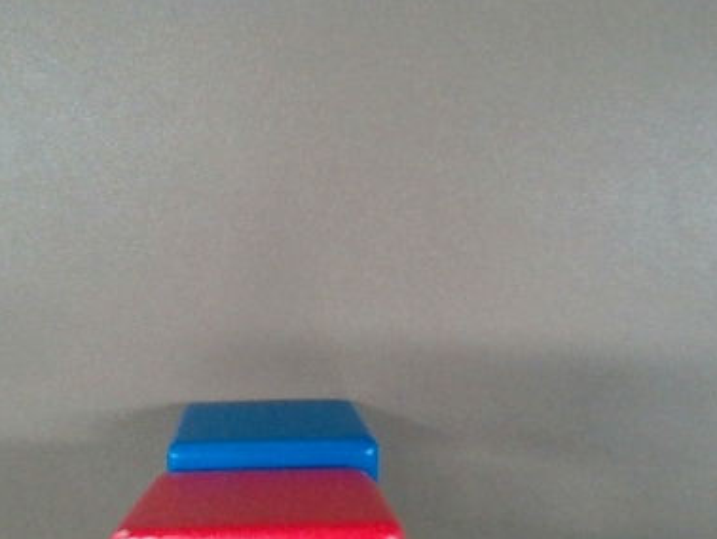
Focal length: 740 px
Give me the range from the camera to the surface at (681,73). (Unit: cm) Tell me briefly.
Answer:
22.4 centimeters from the camera.
Compute the depth of the surface at (642,538) in camera coordinates. (Unit: cm) Tell me briefly.
Answer:
Approximately 22.9 centimeters.
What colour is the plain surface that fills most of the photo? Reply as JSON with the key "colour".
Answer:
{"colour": "grey"}
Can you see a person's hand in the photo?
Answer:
No, there is no hand.
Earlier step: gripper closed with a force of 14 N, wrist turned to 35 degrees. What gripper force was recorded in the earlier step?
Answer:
14 N
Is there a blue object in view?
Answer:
Yes, there is.
Tell me the distance from the camera to the surface at (643,243). (Unit: cm) Answer in a sentence.
Answer:
Its depth is about 22.5 centimeters.
Can you tell how far the blue block at (272,435) is from the camera in cm? Answer in a sentence.
Answer:
It's 17.9 centimeters away.
